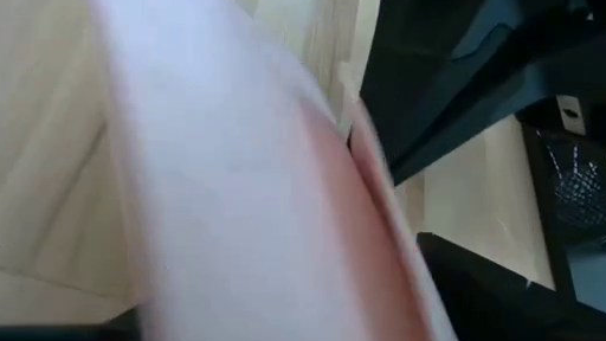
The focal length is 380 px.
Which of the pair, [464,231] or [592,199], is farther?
[592,199]

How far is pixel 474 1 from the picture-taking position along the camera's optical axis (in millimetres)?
90

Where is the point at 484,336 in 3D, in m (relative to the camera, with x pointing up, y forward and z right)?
(-0.031, 0.071, 0.034)

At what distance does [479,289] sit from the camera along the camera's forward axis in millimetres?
71

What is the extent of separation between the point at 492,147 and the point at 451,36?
113 mm

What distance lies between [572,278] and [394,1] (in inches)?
6.60

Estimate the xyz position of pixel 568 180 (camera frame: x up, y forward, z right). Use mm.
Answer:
(-6, 208, 145)

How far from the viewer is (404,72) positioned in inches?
3.86

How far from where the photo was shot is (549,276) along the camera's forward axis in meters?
0.178

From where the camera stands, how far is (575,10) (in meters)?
0.114

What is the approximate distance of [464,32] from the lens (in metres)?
0.091

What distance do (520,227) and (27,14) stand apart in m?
0.197

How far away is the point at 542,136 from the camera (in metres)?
0.212

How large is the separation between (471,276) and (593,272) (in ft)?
0.564

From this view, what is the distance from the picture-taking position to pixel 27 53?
0.265ft

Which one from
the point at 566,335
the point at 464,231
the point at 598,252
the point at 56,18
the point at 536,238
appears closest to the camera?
the point at 566,335

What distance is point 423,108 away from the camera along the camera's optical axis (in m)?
0.103

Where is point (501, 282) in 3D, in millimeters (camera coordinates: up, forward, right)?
(-21, 70, 37)

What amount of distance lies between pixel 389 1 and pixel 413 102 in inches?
1.00

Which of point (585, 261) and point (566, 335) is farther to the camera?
point (585, 261)

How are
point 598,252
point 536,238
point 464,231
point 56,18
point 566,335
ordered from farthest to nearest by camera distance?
1. point 598,252
2. point 536,238
3. point 464,231
4. point 56,18
5. point 566,335
